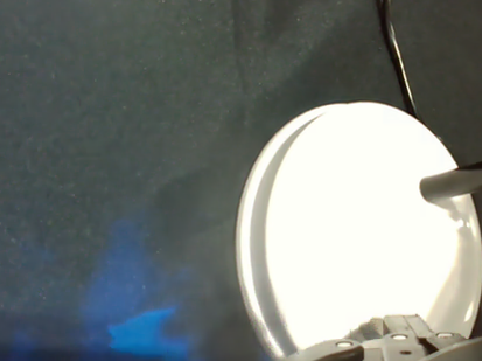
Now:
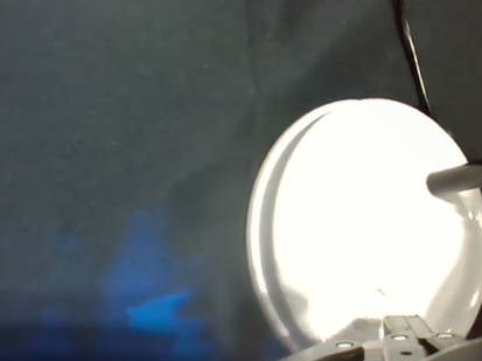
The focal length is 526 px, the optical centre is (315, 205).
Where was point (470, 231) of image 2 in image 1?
[464, 238]
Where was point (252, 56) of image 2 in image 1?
[239, 57]
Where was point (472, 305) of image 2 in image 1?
[468, 316]
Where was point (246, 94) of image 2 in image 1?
[233, 95]
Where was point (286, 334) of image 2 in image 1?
[279, 349]
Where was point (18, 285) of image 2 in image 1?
out of view
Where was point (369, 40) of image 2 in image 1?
[356, 42]
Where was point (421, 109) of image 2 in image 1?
[410, 113]
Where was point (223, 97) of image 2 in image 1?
[209, 99]
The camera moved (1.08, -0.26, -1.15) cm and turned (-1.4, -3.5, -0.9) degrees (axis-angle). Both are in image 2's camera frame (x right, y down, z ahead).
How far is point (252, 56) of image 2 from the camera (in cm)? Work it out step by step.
Match in image 1: (239, 57)
Lens distortion: small
Corrected for the turn = (239, 57) rotated by (1.4, 3.5, 0.9) degrees = (274, 43)
Parallax in x = 274 - 252 = 22 px
Pixels from centre = 274 - 315 = -41 px
Depth = (focal length · move right - pixels from centre · move ahead) / parallax = (526 · 1.08 - (-41) · (-1.15)) / 22 = (568.08 - 47.15) / 22 = 520.93 / 22 = 23.7 cm
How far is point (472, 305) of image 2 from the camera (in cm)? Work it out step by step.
Match in image 1: (468, 316)
Lens distortion: small
Corrected for the turn = (468, 316) rotated by (1.4, 3.5, 0.9) degrees = (501, 307)
Parallax in x = 501 - 472 = 29 px
Pixels from centre = 501 - 315 = 186 px
Depth = (focal length · move right - pixels from centre · move ahead) / parallax = (526 · 1.08 - 186 · (-1.15)) / 29 = (568.08 - (-213.9)) / 29 = 781.98 / 29 = 27.0 cm
